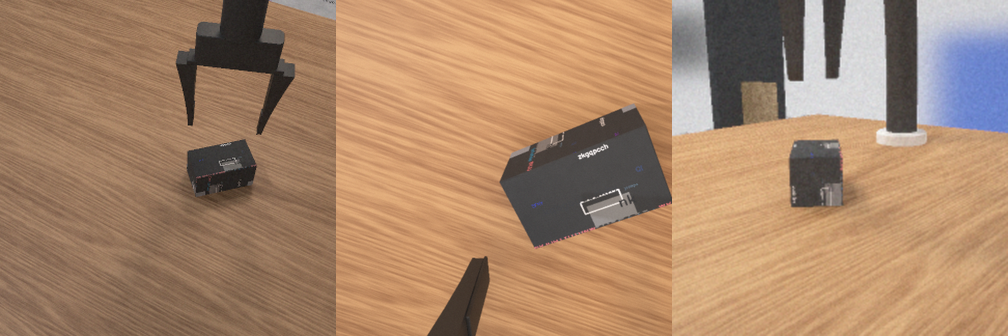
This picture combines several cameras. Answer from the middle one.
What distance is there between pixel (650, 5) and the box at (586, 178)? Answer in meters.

0.117 m.

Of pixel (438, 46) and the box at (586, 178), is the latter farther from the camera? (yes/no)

No.

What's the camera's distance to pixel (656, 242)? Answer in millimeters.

308 mm.

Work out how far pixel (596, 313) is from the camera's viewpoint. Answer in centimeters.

34.6 cm.

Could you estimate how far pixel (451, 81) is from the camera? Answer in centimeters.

28.6 cm.

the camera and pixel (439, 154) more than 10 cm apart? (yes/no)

Yes.

